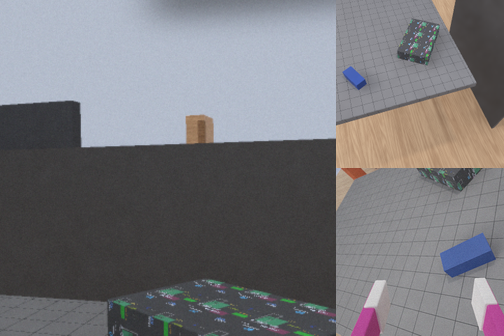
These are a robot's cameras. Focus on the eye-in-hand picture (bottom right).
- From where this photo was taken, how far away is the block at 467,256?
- Its depth is about 0.285 m.
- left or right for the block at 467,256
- Going by the photo, right.
